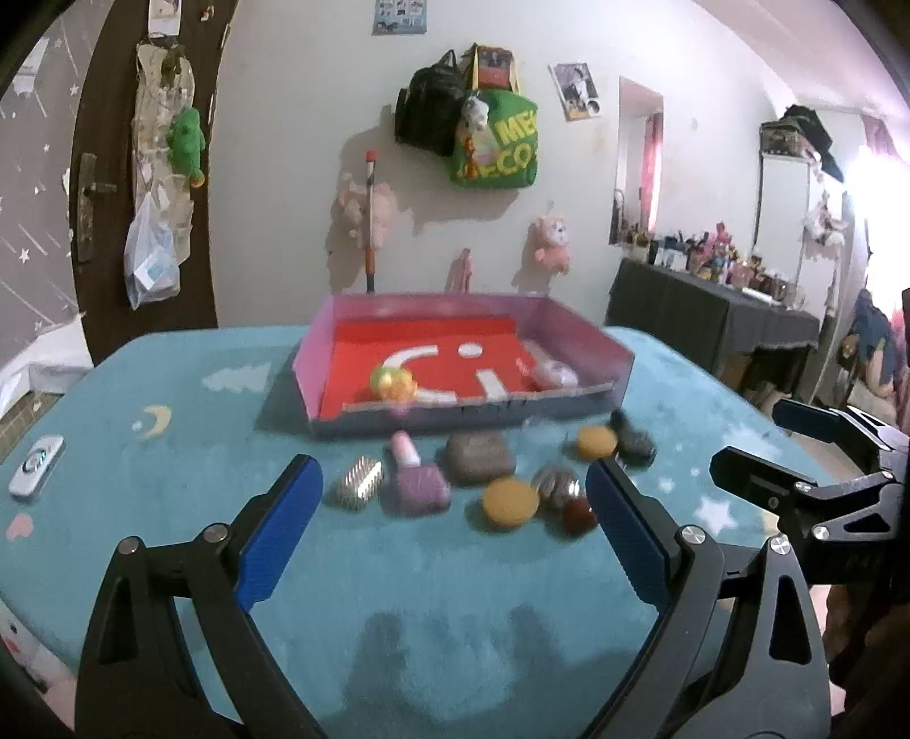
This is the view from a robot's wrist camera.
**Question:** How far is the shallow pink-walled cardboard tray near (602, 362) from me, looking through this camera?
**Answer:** roughly 0.377m

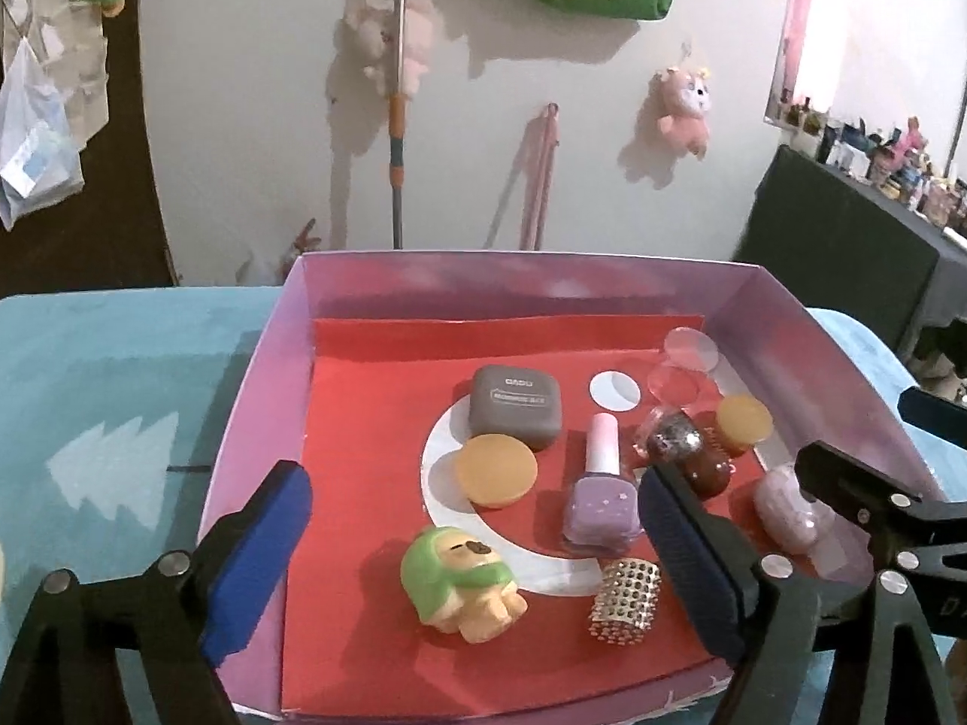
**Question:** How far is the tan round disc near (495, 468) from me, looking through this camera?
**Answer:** roughly 0.207m

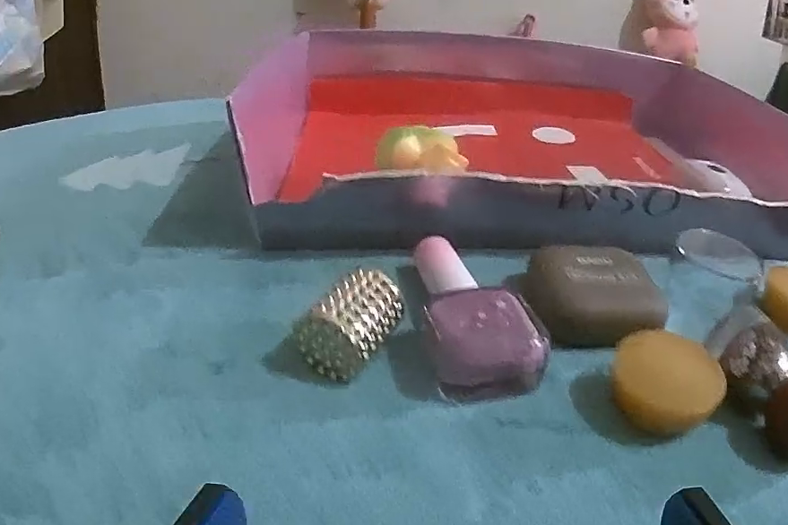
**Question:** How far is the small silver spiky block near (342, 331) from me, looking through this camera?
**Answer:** roughly 0.160m

